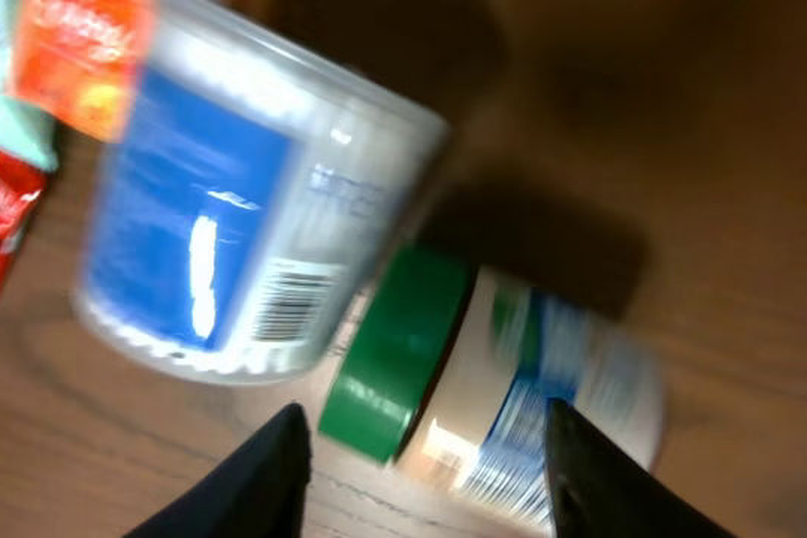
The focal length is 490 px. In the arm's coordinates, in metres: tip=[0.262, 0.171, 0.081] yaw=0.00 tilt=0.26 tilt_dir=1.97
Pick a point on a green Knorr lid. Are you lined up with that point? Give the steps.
Green Knorr lid: pixel (381, 383)
Spot straight below the gripper: (428, 393)
Gap right in the image ≈ -0.011 m
Gap up in the image ≈ 0.003 m
Image right, in the arm's axes = (cos(yaw), sin(yaw)) = (cos(0.00), sin(0.00)) = (1.000, 0.000)
Image up, in the arm's axes = (-sin(yaw), cos(yaw)) = (0.000, 1.000)
Move = gap right × image right + gap up × image up = -0.011 × (1.000, 0.000) + 0.003 × (0.000, 1.000) = (-0.011, 0.003) m
Target = tip + move = (0.262, 0.171) + (-0.011, 0.003) = (0.251, 0.174) m
Length of the move = √((-0.011)² + 0.003²) = 0.011 m
Lined up (within 0.02 m)? 0.011 < 0.02, so yes
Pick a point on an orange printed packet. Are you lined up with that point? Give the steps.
Orange printed packet: pixel (82, 36)
Spot straight below the gripper: (428, 393)
Gap right in the image ≈ -0.109 m
Gap up in the image ≈ 0.094 m
Image right, in the arm's axes = (cos(yaw), sin(yaw)) = (cos(0.00), sin(0.00)) = (1.000, 0.000)
Image up, in the arm's axes = (-sin(yaw), cos(yaw)) = (0.000, 1.000)
Move = gap right × image right + gap up × image up = -0.109 × (1.000, 0.000) + 0.094 × (0.000, 1.000) = (-0.109, 0.094) m
Target = tip + move = (0.262, 0.171) + (-0.109, 0.094) = (0.153, 0.265) m
Length of the move = √((-0.109)² + 0.094²) = 0.144 m
Lined up (within 0.02 m)? 0.144 ≥ 0.02, so no
